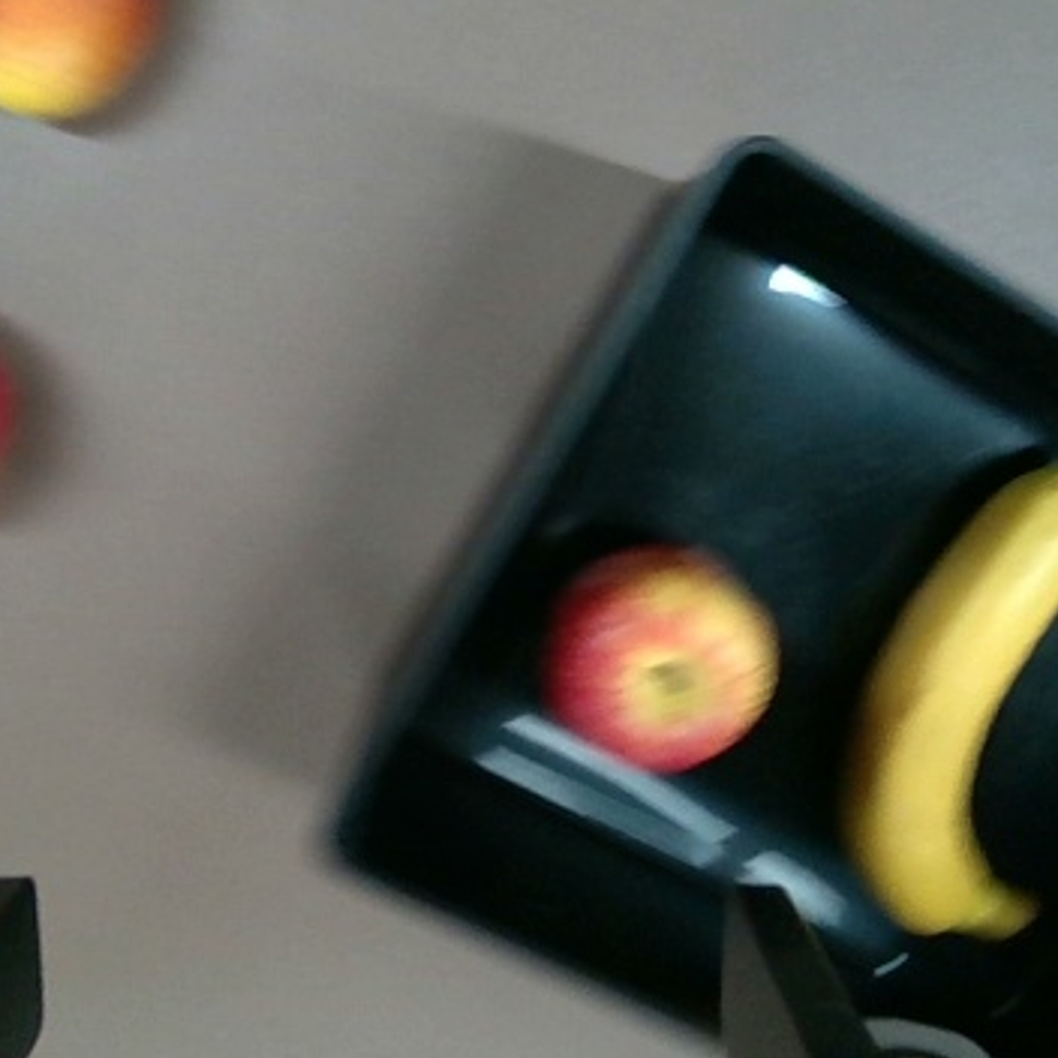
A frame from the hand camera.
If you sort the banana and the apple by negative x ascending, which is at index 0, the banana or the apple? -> the banana
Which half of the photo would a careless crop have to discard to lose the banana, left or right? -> right
